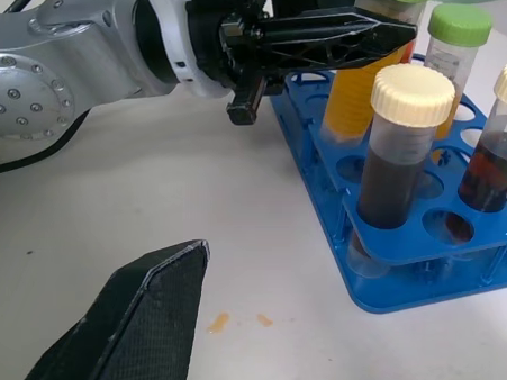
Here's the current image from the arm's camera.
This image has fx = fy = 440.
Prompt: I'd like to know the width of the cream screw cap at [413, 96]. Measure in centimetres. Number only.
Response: 3.3

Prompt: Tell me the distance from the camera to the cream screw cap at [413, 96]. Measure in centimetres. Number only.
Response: 17.9

